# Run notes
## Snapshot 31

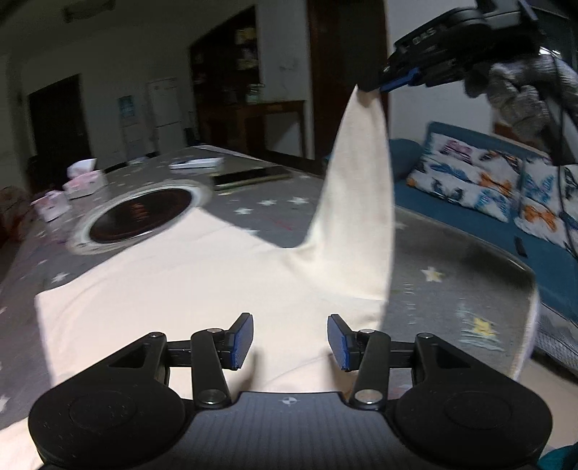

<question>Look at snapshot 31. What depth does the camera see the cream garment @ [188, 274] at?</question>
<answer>It's about 0.273m away.</answer>
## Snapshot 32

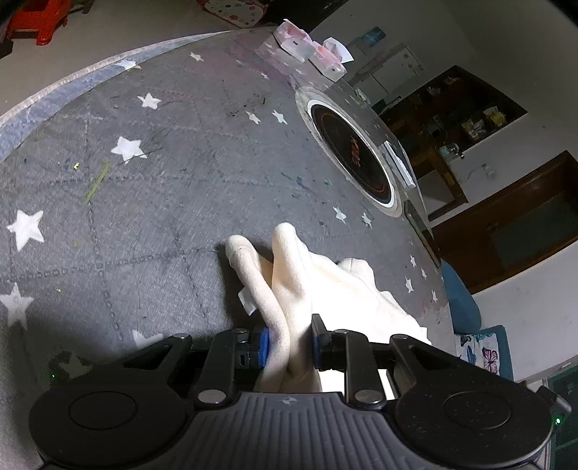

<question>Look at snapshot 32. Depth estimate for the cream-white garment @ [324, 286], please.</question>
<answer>0.192m or so.</answer>
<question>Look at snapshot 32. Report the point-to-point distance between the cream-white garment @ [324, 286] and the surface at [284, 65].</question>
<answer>Straight line: 0.493m.</answer>
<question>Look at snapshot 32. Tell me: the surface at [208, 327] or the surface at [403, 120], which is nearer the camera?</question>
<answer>the surface at [208, 327]</answer>
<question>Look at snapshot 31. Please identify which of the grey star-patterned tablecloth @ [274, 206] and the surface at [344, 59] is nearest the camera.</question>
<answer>It looks like the grey star-patterned tablecloth @ [274, 206] is nearer.</answer>
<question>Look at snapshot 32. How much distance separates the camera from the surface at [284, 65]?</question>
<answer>It's 0.457m away.</answer>
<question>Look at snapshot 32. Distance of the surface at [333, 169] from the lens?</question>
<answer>0.357m.</answer>
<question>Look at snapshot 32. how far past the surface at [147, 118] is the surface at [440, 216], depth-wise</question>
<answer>It's 2.229m deeper.</answer>
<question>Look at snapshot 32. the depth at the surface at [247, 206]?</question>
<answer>Maybe 0.207m.</answer>
